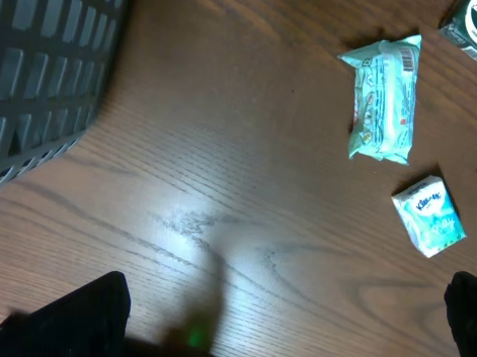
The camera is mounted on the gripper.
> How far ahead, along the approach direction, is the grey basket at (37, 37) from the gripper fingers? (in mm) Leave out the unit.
112
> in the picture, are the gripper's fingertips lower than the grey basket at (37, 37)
yes
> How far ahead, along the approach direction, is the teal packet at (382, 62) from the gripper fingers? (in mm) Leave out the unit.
245
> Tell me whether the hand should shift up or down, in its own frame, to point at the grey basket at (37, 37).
up
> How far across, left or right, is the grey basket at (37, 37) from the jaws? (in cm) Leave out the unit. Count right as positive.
-13
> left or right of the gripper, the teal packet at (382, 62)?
right
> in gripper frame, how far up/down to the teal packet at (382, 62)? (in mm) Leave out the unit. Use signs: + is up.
34
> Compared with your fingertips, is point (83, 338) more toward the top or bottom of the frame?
bottom
